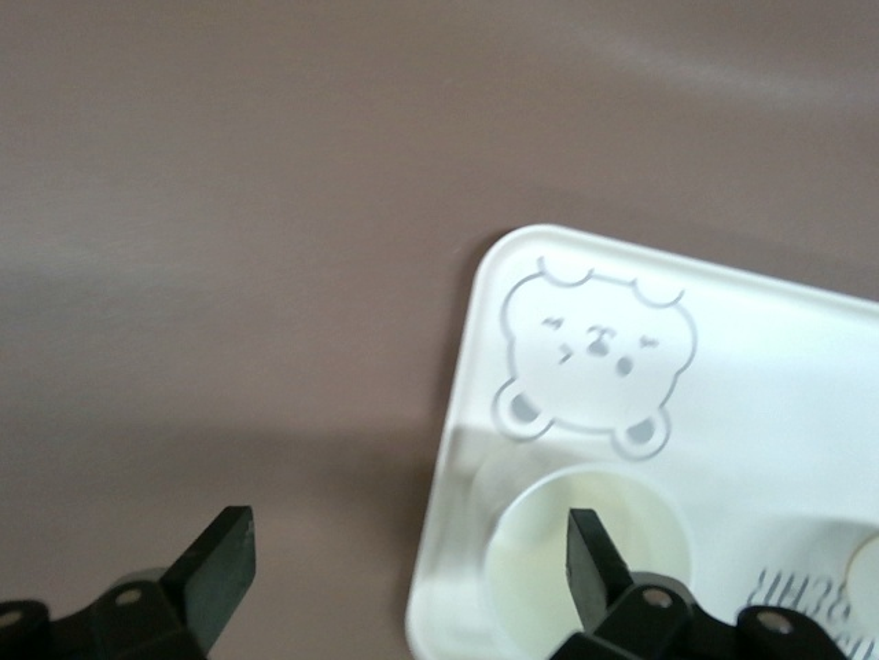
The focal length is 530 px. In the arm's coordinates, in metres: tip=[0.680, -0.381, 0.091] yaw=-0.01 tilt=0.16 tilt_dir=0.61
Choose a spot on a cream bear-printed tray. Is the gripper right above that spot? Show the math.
Cream bear-printed tray: at (681, 398)
Where the gripper would land: (398, 467)
Error right in the image ~ 0.143 m
Error up in the image ~ 0.028 m
Image right, in the arm's axes = (cos(yaw), sin(yaw)) = (cos(-0.01), sin(-0.01)) = (1.000, -0.010)
Image up, in the arm's axes = (-sin(yaw), cos(yaw)) = (0.010, 1.000)
Move = error right * image right + error up * image up = 0.143 * (1.000, -0.010) + 0.028 * (0.010, 1.000) = (0.143, 0.027) m
New position = tip + move = (0.680, -0.381) + (0.143, 0.027) = (0.823, -0.354) m
Length of the move = sqrt(0.143**2 + 0.027**2) = 0.146 m
Lined up (within 0.02 m)? 0.146 >= 0.02, so no
